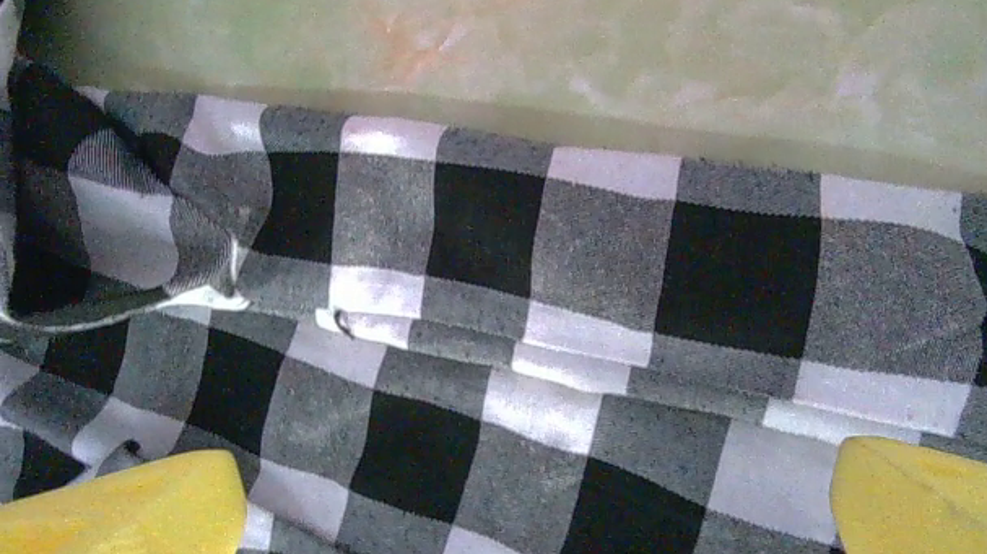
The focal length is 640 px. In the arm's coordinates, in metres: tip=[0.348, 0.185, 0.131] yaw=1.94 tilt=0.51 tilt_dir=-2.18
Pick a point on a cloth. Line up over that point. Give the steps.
Cloth: pixel (508, 376)
Going straight down, the gripper lands at: (633, 346)
Offset right in the image ~ -0.043 m
Offset up in the image ~ -0.014 m
Image right, in the arm's axes = (cos(yaw), sin(yaw)) = (cos(1.94), sin(1.94)) = (-0.361, 0.933)
Image up, in the arm's axes = (-sin(yaw), cos(yaw)) = (-0.933, -0.361)
Move = offset right * image right + offset up * image up = -0.043 * (-0.361, 0.933) + (-0.014) * (-0.933, -0.361) = (0.029, -0.035) m
Target = tip + move = (0.348, 0.185) + (0.029, -0.035) = (0.377, 0.150) m
Length of the move = sqrt(0.029**2 + (-0.035)**2) = 0.045 m
Lined up before the move (within 0.02 m)? 0.045 >= 0.02, so no
